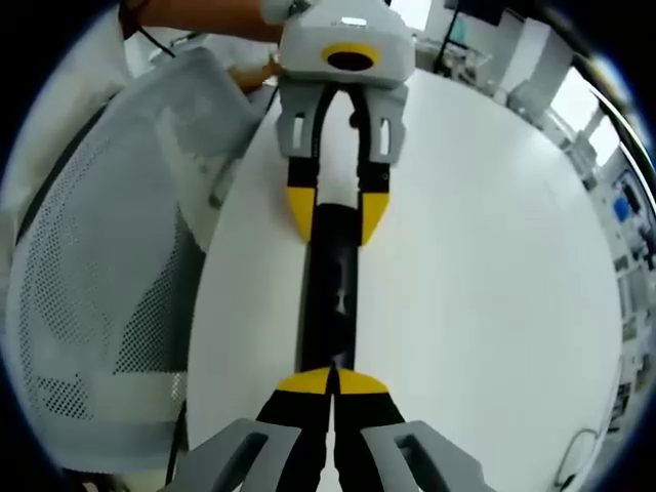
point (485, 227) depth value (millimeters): 215
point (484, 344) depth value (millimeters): 166
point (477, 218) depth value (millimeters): 218
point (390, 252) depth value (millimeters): 194
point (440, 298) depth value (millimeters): 181
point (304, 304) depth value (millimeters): 172
